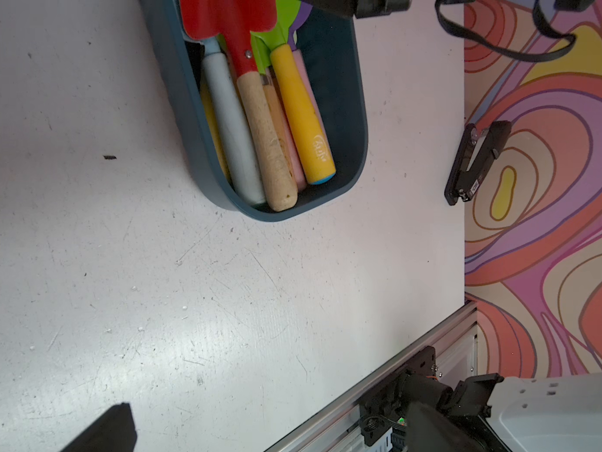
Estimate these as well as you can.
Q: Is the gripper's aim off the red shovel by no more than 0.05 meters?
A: no
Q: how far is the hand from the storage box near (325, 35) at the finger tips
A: about 0.299 meters
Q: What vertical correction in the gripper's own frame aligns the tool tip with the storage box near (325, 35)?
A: 0.136 meters up
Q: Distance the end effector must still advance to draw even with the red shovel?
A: about 0.186 meters
